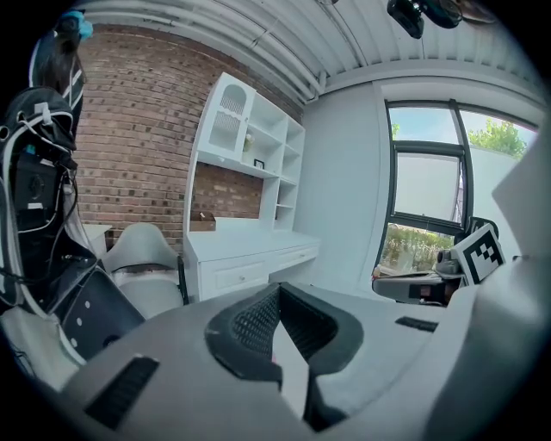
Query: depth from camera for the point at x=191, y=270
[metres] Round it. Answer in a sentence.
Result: In camera coordinates, the point at x=191, y=270 has a depth of 0.58 metres.
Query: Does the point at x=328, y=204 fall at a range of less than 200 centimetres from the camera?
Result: Yep
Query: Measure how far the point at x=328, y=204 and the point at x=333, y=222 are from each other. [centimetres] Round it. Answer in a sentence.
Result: Between the point at x=328, y=204 and the point at x=333, y=222, the distance is 21 centimetres.
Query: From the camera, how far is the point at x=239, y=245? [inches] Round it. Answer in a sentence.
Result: From the lens, the point at x=239, y=245 is about 28 inches away.
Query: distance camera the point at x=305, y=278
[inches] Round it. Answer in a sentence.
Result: The range from the camera to the point at x=305, y=278 is 49 inches.
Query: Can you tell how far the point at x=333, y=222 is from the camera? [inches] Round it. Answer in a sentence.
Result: The z-distance from the camera to the point at x=333, y=222 is 52 inches.
